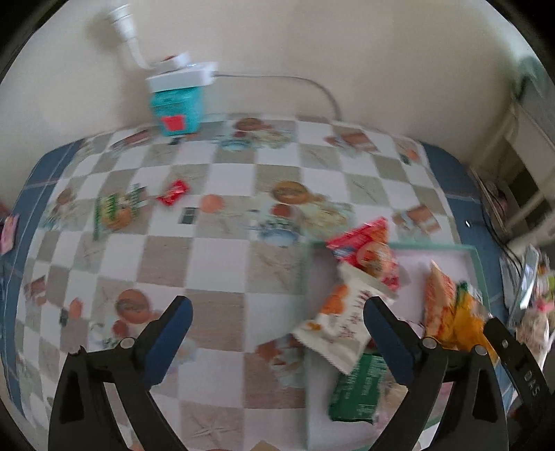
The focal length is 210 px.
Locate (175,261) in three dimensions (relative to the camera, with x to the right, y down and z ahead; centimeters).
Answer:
(-11.6, 2.6, 22.5)

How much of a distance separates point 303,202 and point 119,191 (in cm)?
28.5

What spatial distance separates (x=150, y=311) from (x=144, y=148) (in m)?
0.292

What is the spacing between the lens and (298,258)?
0.239 meters

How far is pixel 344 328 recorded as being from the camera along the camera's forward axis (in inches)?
6.47

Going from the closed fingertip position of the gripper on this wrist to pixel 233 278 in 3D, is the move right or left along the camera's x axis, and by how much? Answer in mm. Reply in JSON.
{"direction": "left", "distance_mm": 45}

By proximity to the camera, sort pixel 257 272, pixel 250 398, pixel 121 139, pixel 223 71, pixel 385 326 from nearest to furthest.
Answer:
pixel 385 326, pixel 250 398, pixel 257 272, pixel 223 71, pixel 121 139

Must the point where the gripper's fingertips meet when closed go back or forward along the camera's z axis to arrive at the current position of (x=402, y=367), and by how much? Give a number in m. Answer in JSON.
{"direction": "back", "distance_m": 0.068}

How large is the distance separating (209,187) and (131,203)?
11.6cm

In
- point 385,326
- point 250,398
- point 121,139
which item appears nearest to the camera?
point 385,326

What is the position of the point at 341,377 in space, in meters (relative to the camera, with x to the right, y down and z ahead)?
(0.063, 0.134, 0.167)

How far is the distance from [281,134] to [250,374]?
14.03 inches

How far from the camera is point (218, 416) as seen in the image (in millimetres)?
151

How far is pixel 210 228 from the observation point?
24.8 cm

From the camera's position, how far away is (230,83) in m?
0.311

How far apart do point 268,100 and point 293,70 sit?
80 mm

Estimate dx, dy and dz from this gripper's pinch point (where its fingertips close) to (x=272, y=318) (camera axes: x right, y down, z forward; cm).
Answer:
(-0.4, 4.7, 7.5)

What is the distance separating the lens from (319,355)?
18.9cm

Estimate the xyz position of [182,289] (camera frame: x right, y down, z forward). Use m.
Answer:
(-0.102, 0.055, 0.211)

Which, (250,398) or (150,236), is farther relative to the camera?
(150,236)

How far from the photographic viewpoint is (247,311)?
0.208 meters

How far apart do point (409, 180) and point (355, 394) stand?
1.131 feet

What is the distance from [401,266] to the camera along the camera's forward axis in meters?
0.240

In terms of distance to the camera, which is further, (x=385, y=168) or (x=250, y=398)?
(x=385, y=168)

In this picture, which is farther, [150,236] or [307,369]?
[150,236]

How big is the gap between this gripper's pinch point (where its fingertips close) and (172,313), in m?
0.066

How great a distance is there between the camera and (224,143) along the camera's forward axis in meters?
0.323
